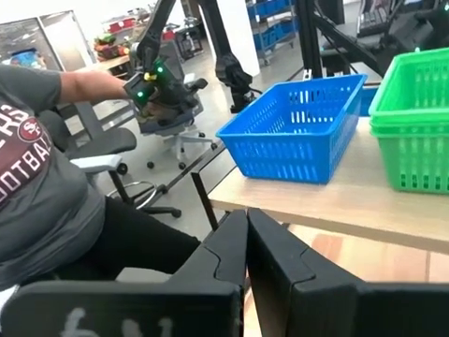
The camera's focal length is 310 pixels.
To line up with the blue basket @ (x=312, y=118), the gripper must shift right.
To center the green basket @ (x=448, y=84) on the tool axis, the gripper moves 9.1 inches right and 1.1 inches up.
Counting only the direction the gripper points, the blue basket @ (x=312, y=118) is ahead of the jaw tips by 11.9 inches.
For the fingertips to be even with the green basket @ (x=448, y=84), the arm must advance 9.2 inches.
